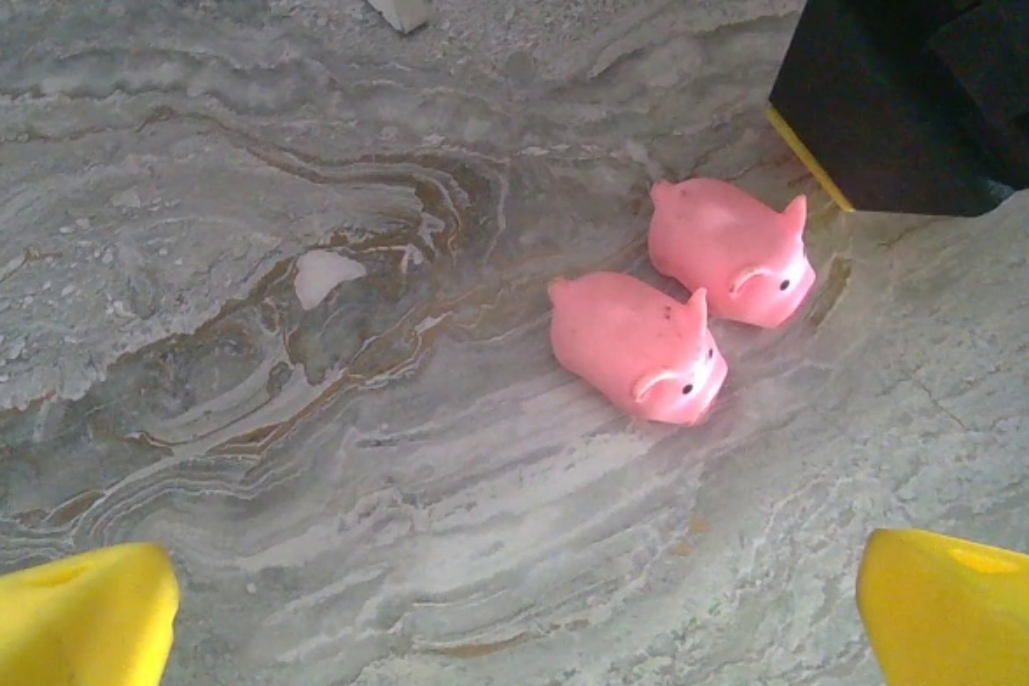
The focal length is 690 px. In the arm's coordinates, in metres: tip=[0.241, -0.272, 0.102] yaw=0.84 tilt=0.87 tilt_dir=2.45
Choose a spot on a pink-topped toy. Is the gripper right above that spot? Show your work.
Pink-topped toy: pixel (723, 244)
Spot straight below the gripper: (530, 597)
Error right in the picture: about 0.052 m
Error up in the picture: about 0.083 m
Picture right, in the arm's axes = (cos(yaw), sin(yaw)) = (cos(0.84), sin(0.84)) = (0.667, 0.745)
Picture up, in the arm's axes = (-sin(yaw), cos(yaw)) = (-0.745, 0.667)
Move = error right * picture right + error up * picture up = 0.052 * (0.667, 0.745) + 0.083 * (-0.745, 0.667) = (-0.027, 0.094) m
Target = tip + move = (0.241, -0.272) + (-0.027, 0.094) = (0.214, -0.178) m
Distance to move = sqrt((-0.027)^2 + 0.094^2) = 0.098 m
Lined up (within 0.02 m)? 0.098 >= 0.02, so no
